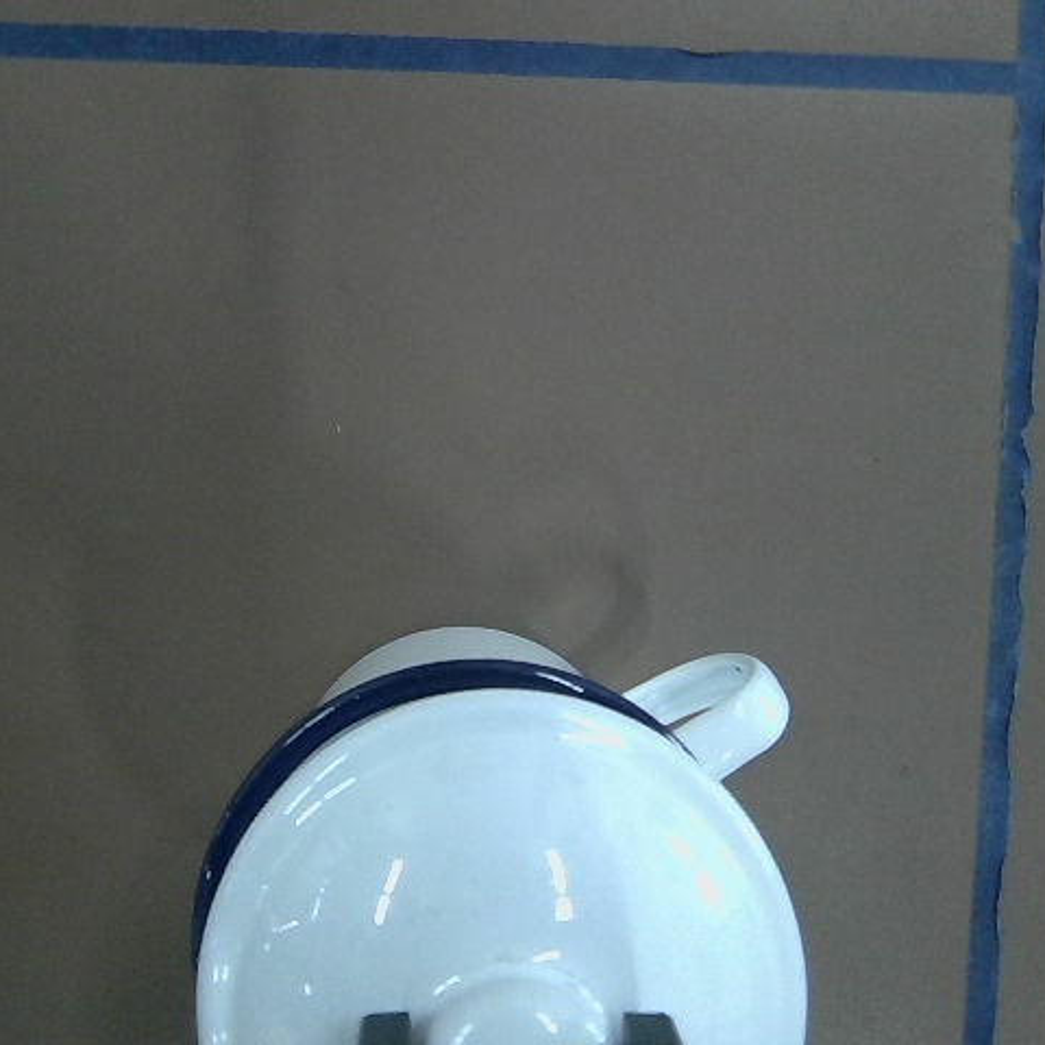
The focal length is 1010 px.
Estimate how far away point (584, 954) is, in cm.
14.9
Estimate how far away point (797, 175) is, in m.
0.293
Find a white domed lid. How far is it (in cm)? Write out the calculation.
Position in the image: (512, 869)
Edges: (223, 866), (773, 866)
Span in pixels = 773 - 223 = 550 px
Actual span ≈ 8.7 cm
Depth = focal length * actual span / span in pixels = 1010 * 8.7 / 550 = 16.0 cm
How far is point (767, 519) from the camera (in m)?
0.298
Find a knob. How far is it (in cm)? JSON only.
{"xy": [512, 1004], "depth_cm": 14.1}
